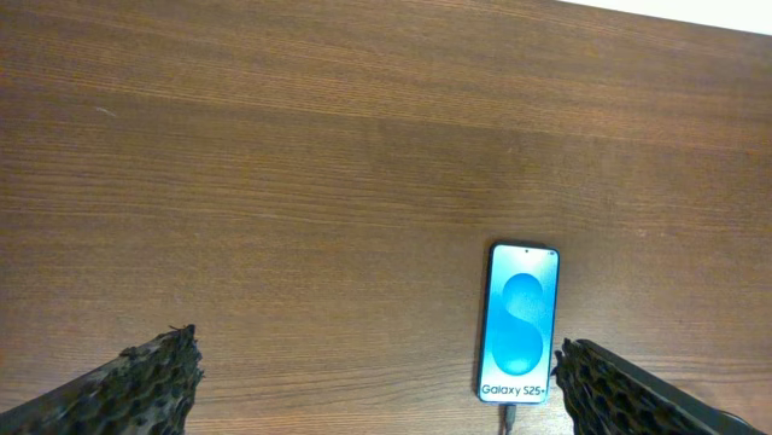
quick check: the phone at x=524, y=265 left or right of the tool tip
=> Right for the phone at x=524, y=265.
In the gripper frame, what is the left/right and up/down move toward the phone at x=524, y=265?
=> Move the gripper 0.140 metres to the right and 0.145 metres down.
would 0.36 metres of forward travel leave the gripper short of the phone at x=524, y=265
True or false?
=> False.
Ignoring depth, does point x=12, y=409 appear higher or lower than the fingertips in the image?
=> Point x=12, y=409 is lower in the image.
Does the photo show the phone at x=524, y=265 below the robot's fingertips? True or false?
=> False.
